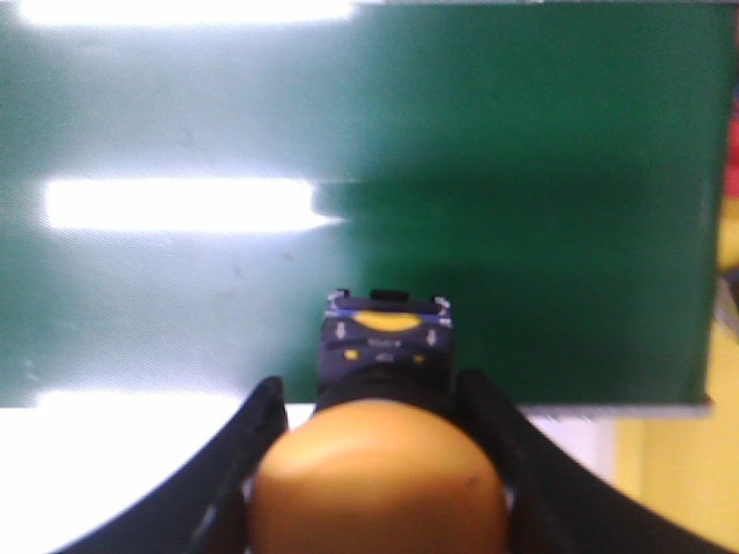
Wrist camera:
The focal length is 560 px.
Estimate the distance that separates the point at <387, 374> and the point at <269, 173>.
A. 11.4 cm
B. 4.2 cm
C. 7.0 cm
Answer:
A. 11.4 cm
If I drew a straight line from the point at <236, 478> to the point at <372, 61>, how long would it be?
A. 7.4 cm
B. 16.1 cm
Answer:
B. 16.1 cm
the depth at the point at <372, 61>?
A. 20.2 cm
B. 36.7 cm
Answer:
A. 20.2 cm
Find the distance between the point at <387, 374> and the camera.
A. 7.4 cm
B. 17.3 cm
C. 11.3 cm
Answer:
C. 11.3 cm
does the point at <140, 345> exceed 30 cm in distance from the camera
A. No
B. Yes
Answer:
A. No
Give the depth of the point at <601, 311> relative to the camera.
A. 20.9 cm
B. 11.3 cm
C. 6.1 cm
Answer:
A. 20.9 cm
